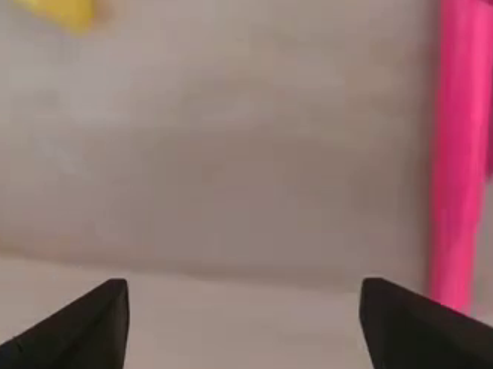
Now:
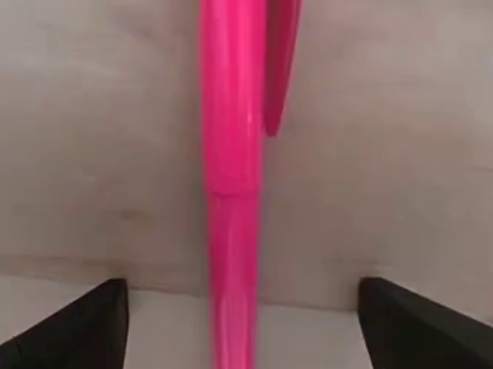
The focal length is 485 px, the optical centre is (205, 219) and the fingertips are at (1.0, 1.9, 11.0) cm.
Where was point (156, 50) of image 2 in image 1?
[399, 121]
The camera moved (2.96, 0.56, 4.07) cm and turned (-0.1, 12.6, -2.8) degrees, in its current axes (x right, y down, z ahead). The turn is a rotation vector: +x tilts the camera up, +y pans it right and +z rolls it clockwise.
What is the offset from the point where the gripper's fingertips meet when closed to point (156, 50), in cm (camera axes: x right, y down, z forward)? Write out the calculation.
In image 1: (399, 121)
Lens distortion: small
Corrected for the turn = (399, 121) rotated by (0.1, -12.6, 2.8) degrees = (288, 133)
Shift in x = 288 − 156 = 132 px
Pixels from centre = 288 − 205 = 83 px
Depth = (focal length × move right − pixels from centre × move ahead) / shift = (485 × 2.96 − 83 × 4.07) / 132 = (1435.6 − 337.81) / 132 = 1097.79 / 132 = 8.3 cm
Right of the camera = (x − centre x) × depth / focal length = (156 − 205) × 8.3 / 485 = -0.8 cm
Down from the camera = (y − centre y) × depth / focal length = (50 − 219) × 8.3 / 485 = -2.9 cm
Offset = (right, down, depth) − fingertips = (-0.8, -2.9, 8.3) − (1.0, 1.9, 11.0) = (-1.8, -4.8, -2.7) cm
Would closing now pinch that exact spot? no
